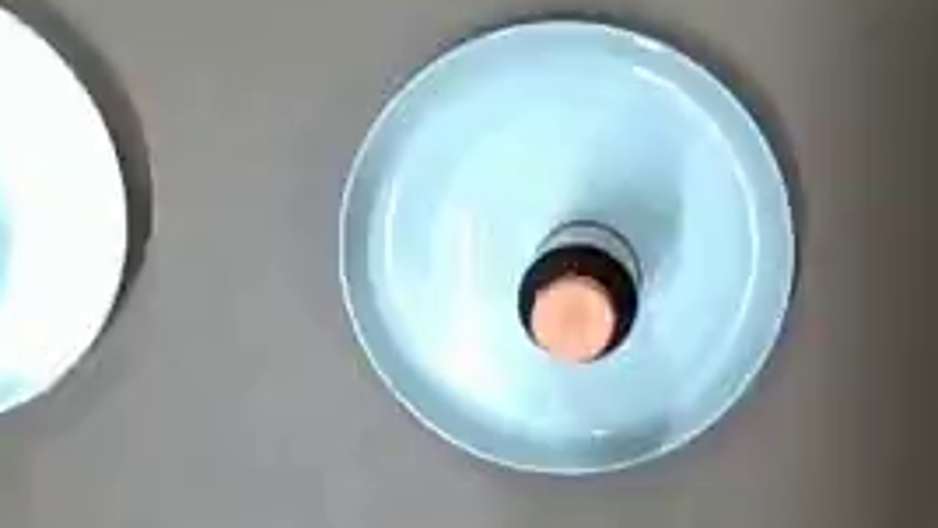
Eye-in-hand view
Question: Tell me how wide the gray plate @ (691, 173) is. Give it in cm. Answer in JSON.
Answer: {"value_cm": 18.5}

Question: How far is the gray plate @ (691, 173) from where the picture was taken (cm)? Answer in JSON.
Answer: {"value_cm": 55.3}

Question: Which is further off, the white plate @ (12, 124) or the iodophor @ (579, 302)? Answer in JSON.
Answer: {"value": "white plate"}

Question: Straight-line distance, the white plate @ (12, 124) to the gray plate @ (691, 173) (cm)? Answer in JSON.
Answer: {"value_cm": 27.6}

